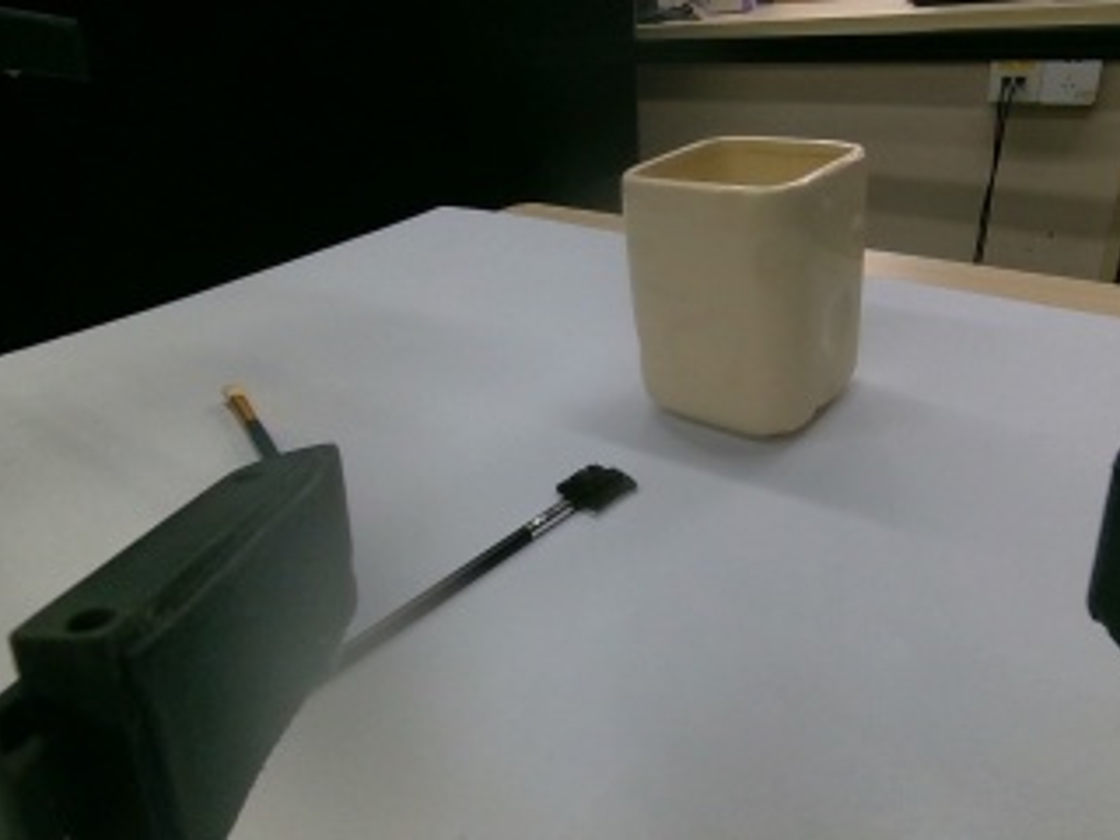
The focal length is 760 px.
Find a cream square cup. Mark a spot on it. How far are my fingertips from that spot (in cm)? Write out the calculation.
Where the fingertips would meet: pixel (709, 462), depth ≈ 11.2 cm
Cream square cup: pixel (747, 204), depth ≈ 27.1 cm
Forward = object depth - fingertip depth = 27.1 - 11.2 = 15.9 cm
Right of the fingertips ≈ 2.6 cm
Down from the fingertips ≈ -8.3 cm
Straight-line distance = √(forward² + right² + down²) = √(15.9² + 2.6² + (-8.3)²) = 18.1 cm
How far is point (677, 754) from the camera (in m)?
0.202
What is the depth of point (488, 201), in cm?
121.0
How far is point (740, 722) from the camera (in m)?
0.209
